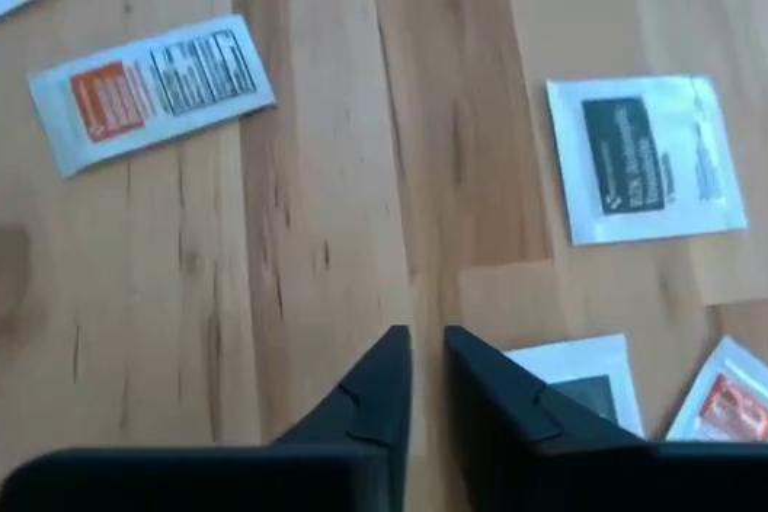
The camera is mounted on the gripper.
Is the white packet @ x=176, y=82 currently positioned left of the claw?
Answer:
yes
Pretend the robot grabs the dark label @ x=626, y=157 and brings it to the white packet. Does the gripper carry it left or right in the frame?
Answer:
left
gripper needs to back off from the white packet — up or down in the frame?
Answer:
down
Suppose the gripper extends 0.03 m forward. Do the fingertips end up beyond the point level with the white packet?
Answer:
no
